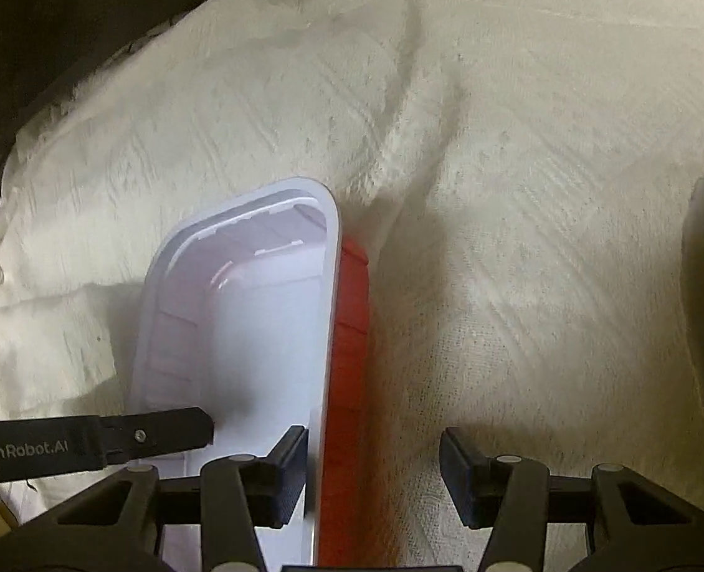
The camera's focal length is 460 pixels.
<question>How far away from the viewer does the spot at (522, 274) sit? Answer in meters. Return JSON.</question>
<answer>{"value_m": 0.17}</answer>
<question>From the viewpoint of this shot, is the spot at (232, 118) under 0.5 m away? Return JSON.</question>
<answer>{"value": true}</answer>
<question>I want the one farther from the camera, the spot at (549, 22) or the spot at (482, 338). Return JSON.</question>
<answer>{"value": "spot at (549, 22)"}</answer>
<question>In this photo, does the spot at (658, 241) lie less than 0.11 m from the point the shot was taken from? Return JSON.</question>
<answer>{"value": false}</answer>
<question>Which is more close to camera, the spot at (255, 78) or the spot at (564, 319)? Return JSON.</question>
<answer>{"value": "spot at (564, 319)"}</answer>
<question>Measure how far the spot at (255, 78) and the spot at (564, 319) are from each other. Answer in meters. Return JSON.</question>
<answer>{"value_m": 0.22}</answer>
